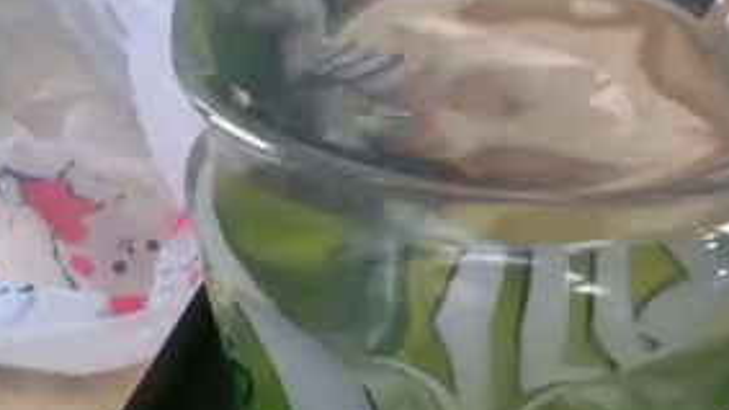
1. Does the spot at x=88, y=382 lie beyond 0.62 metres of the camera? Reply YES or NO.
NO
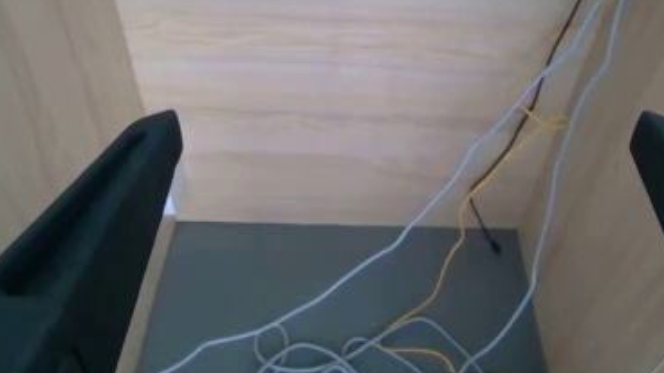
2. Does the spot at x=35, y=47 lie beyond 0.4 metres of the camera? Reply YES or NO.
YES
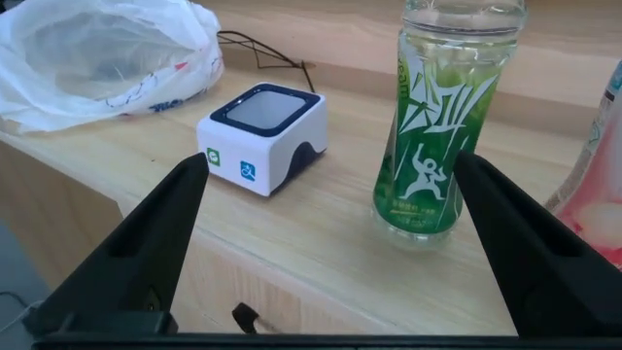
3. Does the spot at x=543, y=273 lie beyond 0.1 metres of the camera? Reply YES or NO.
NO
